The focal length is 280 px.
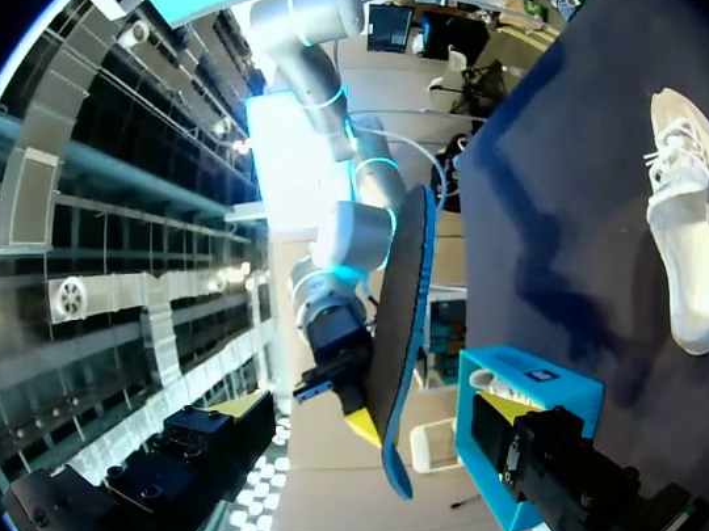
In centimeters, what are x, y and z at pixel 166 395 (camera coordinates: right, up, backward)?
(-356.8, -227.8, -387.3)

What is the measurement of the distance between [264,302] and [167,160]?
4.425 metres

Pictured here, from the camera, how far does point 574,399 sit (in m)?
0.277

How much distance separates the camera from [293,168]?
178.8 cm

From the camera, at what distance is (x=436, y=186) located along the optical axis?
1686 millimetres

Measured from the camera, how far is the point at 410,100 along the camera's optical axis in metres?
2.048

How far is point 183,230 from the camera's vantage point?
5.173 meters

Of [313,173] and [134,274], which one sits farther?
[134,274]

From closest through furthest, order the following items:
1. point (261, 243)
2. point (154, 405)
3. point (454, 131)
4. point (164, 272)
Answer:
point (454, 131) → point (154, 405) → point (164, 272) → point (261, 243)

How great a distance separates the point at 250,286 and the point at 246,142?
390.9cm

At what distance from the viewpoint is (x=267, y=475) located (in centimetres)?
504.4

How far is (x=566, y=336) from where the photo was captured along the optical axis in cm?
39.9

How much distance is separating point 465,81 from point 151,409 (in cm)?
622.6

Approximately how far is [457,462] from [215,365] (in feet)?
17.777

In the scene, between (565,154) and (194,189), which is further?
(194,189)

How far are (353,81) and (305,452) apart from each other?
3312 millimetres

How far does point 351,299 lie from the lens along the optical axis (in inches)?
13.65

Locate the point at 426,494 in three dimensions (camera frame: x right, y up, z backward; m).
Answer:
(0.519, -1.737, -1.528)

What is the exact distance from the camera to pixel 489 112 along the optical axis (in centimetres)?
183.9

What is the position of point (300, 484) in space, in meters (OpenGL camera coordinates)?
(-0.484, -1.753, -1.709)

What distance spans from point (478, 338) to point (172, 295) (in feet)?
17.736

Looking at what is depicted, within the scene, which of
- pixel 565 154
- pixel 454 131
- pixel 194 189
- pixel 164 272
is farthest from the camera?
pixel 194 189

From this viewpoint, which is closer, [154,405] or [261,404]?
[261,404]
